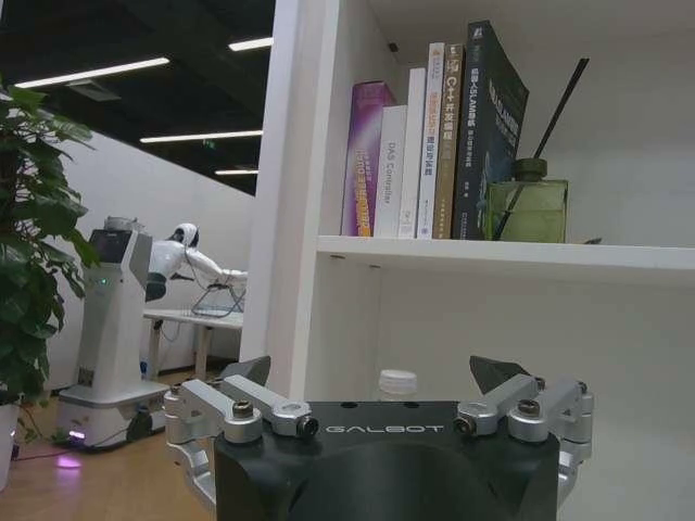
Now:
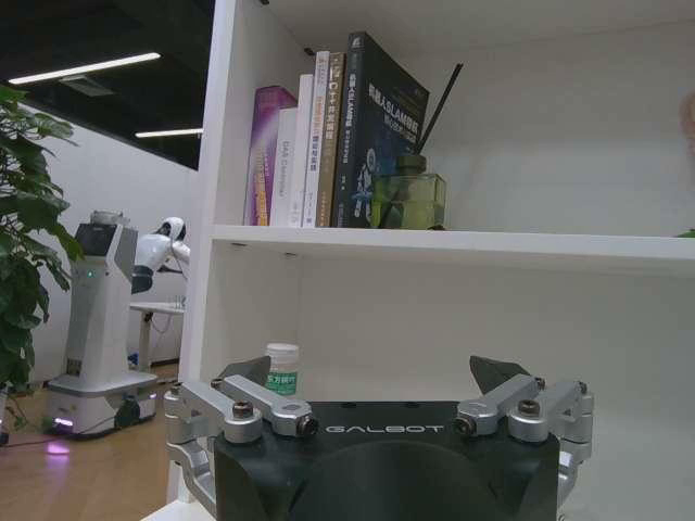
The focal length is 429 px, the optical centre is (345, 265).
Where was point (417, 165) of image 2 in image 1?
[536, 170]
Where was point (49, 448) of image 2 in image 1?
[60, 462]
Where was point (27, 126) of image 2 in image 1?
[46, 129]
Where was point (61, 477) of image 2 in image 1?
[74, 492]
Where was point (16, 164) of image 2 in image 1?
[34, 168]
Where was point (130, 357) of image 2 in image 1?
[141, 366]
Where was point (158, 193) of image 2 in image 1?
[167, 199]
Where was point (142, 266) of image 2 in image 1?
[156, 273]
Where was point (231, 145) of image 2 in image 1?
[333, 146]
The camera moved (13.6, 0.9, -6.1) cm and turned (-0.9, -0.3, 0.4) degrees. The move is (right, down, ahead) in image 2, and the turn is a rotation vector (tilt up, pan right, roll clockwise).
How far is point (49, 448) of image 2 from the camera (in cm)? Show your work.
In image 1: (60, 462)
Lens distortion: small
With the camera's turn undone = (60, 462) rotated by (0.9, 0.3, -0.4) degrees = (67, 455)
Shift in x = 67 - 49 = 18 px
Pixels from centre = 67 - 345 = -278 px
Depth = (focal length * move right - pixels from centre * move ahead) / shift = (429 * 13.6 - (-278) * (-6.1)) / 18 = (5834.4 - 1695.8) / 18 = 4138.6 / 18 = 229.9 cm
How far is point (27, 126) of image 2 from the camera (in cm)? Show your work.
In image 1: (46, 129)
Lens distortion: small
With the camera's turn undone = (46, 129) rotated by (0.9, 0.3, -0.4) degrees = (47, 124)
Shift in x = 47 - 27 = 20 px
Pixels from centre = 47 - 345 = -298 px
Depth = (focal length * move right - pixels from centre * move ahead) / shift = (429 * 13.6 - (-298) * (-6.1)) / 20 = (5834.4 - 1817.8) / 20 = 4016.6 / 20 = 200.8 cm
